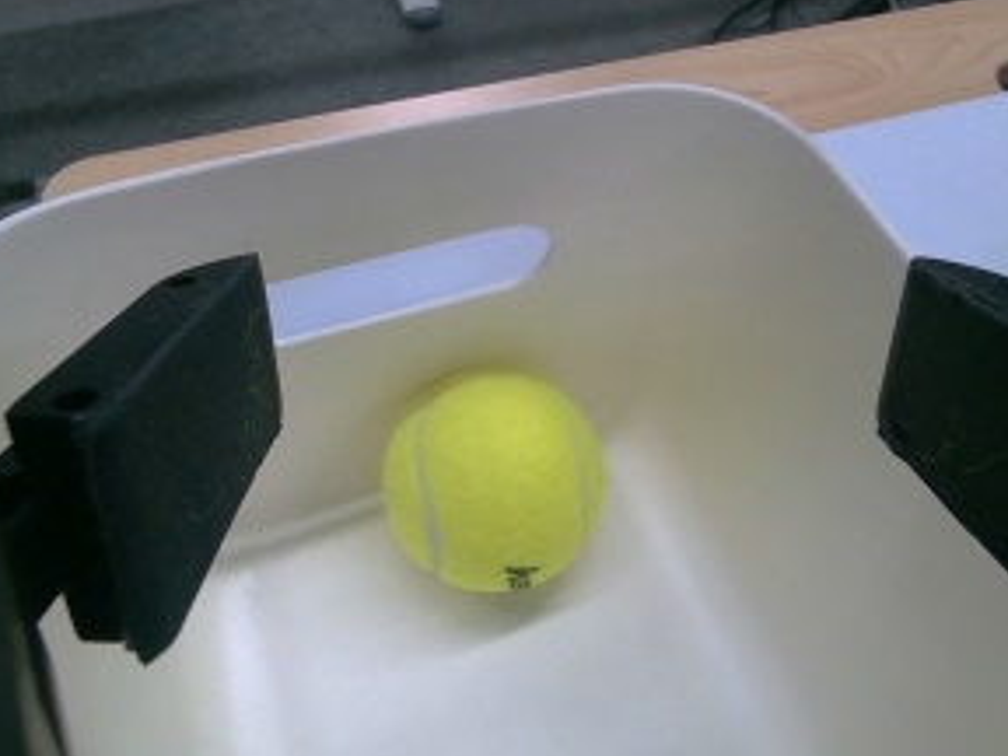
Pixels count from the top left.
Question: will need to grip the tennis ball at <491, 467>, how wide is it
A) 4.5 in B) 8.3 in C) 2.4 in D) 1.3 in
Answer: C

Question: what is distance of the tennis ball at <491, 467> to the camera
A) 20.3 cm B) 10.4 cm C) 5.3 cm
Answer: A

